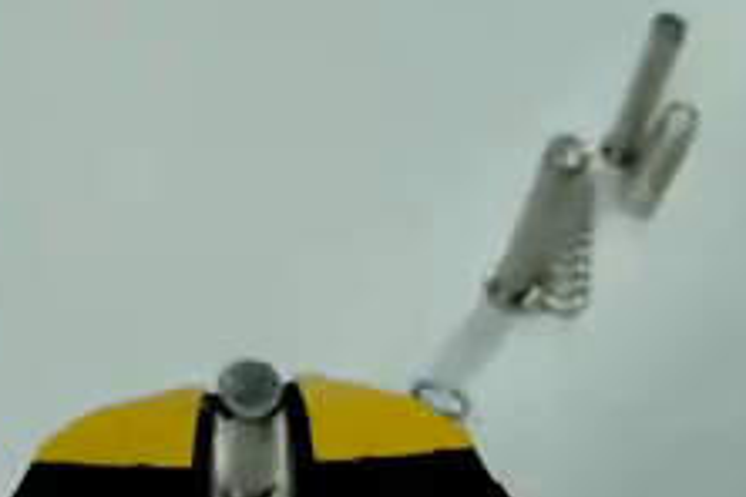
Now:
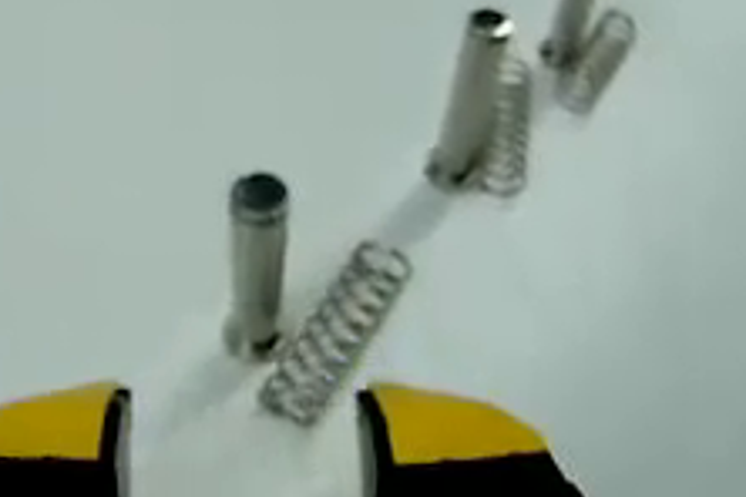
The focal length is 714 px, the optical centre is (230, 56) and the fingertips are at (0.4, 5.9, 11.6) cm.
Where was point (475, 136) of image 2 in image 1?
[539, 253]
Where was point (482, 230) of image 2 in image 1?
[541, 348]
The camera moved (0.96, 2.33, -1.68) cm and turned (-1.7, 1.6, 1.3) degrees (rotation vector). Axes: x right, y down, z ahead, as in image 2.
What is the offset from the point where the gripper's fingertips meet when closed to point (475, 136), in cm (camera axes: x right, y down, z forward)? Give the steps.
Same point in image 1: (539, 253)
Lens distortion: too large to triangulate
Depth ≈ 19.4 cm
Right of the camera ≈ 7.0 cm
Down from the camera ≈ 2.3 cm
From the fingertips = (right, down, depth) − fingertips = (7.0, 2.3, 19.4) − (0.4, 5.9, 11.6) = (6.6, -3.6, 7.8) cm
Between the fingers? no
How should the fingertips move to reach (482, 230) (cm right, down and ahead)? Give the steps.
Same point in image 1: (541, 348)
Lens distortion: too large to triangulate
Depth ≈ 19.1 cm
Right of the camera ≈ 7.2 cm
Down from the camera ≈ 5.0 cm
From the fingertips = (right, down, depth) − fingertips = (7.2, 5.0, 19.1) − (0.4, 5.9, 11.6) = (6.8, -0.9, 7.5) cm
Between the fingers? no
